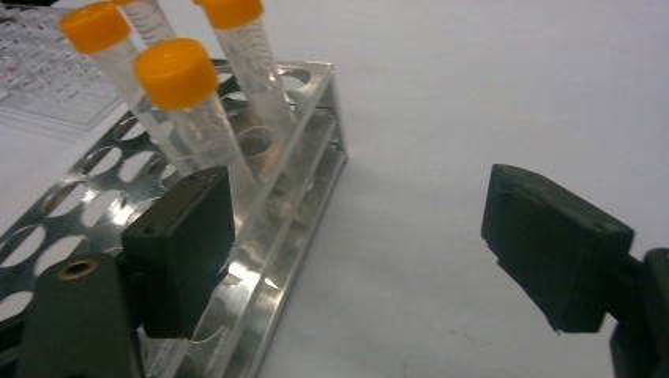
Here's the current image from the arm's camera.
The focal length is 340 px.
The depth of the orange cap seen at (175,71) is 9.3 centimetres.
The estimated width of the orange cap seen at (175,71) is 2.0 centimetres.
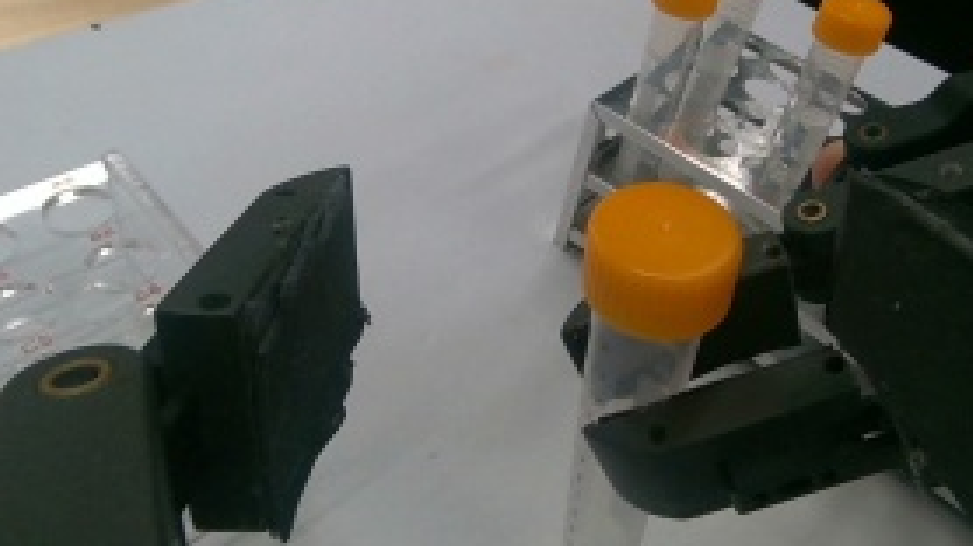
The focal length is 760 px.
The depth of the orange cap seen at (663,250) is 10.2 centimetres.
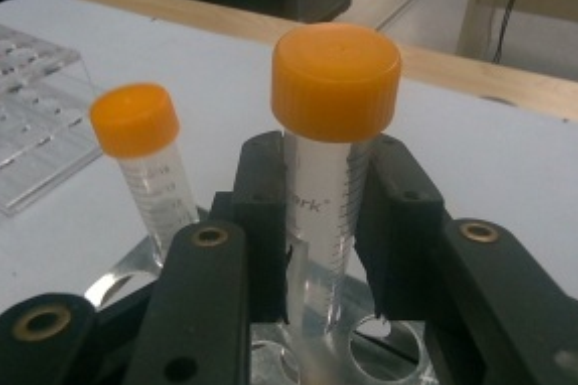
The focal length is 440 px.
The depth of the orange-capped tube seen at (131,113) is 10.9 centimetres.
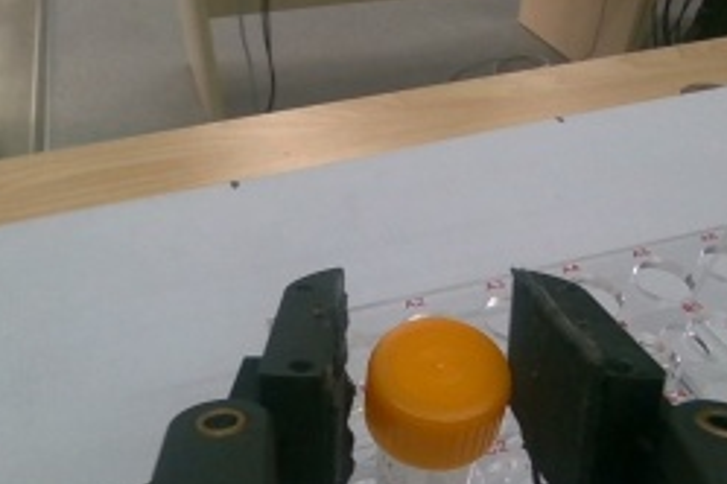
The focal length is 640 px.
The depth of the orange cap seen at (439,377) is 7.9 centimetres.
